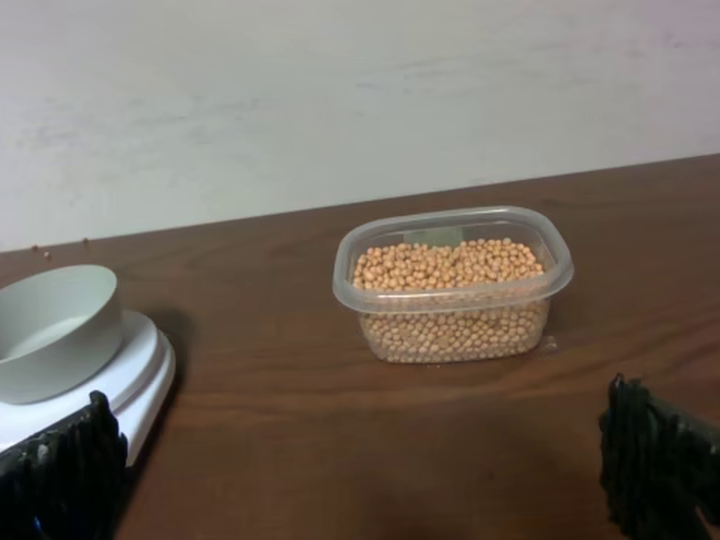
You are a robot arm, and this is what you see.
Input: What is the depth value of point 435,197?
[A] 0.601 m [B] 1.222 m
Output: A
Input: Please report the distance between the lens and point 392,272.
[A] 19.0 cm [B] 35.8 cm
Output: B
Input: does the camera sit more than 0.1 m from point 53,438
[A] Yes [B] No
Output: B
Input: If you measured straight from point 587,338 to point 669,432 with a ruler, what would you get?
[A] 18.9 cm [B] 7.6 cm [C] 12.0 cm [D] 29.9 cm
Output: D
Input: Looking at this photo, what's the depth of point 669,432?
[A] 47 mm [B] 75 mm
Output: B
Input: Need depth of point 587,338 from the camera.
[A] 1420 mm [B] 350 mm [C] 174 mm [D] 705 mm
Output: B
